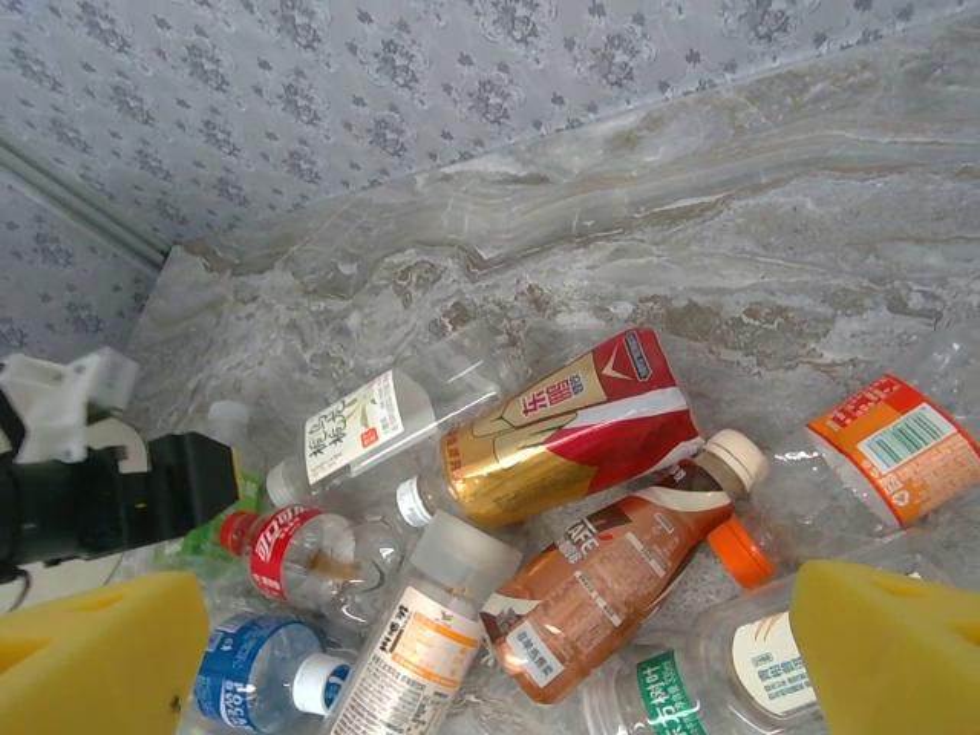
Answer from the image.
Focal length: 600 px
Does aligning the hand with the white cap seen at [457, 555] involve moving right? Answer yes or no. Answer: no
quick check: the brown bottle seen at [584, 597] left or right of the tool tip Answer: right
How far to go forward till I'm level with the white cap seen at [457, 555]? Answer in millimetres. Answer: 182 millimetres
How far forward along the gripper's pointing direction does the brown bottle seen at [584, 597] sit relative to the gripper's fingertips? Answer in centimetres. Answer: 13.5 centimetres
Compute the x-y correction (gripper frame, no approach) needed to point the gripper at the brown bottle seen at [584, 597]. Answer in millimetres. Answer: 42 millimetres to the right, 142 millimetres down
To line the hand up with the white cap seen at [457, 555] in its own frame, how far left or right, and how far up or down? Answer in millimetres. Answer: 19 millimetres to the left, 159 millimetres down
